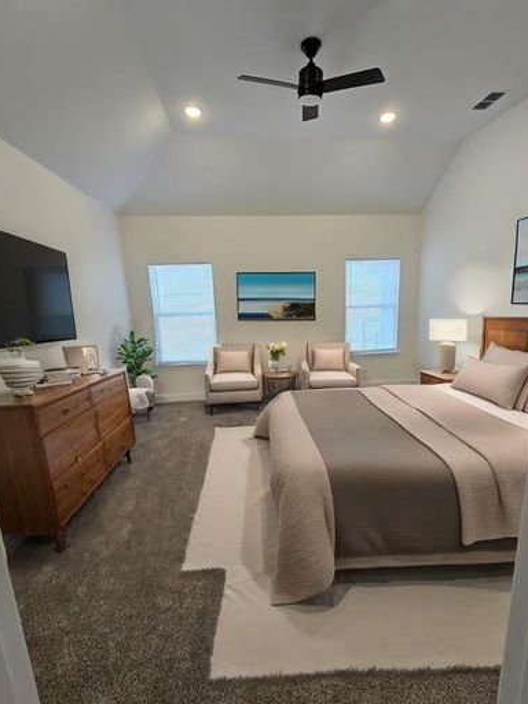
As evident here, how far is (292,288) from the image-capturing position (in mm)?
5019

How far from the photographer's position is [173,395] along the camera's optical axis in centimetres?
513

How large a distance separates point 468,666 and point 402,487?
2.17 ft

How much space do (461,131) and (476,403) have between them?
3094 mm

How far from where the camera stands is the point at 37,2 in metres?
2.03

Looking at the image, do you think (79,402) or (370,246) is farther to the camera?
(370,246)

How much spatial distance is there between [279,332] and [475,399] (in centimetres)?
293

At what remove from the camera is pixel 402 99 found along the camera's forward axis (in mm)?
3223

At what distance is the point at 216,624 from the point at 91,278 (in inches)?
139

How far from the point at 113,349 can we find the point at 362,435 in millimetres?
3400

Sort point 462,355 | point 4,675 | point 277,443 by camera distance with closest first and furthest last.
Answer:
point 4,675
point 277,443
point 462,355

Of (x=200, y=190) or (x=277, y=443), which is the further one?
(x=200, y=190)

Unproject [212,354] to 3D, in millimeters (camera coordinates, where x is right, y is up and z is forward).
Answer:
(-708, -44, 4797)

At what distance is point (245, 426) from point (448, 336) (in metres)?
2.48

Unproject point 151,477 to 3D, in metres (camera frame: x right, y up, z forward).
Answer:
(-0.91, -1.03, 2.76)

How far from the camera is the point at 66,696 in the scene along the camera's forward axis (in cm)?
119

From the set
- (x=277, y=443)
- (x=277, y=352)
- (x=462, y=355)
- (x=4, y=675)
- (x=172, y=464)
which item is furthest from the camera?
(x=277, y=352)

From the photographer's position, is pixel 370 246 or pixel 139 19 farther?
pixel 370 246

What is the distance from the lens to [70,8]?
2.15 metres

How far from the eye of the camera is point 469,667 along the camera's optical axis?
1.18m

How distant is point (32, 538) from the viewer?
6.93ft

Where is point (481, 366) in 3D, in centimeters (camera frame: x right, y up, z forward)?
(185, -13, 277)

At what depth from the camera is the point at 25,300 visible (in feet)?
8.21
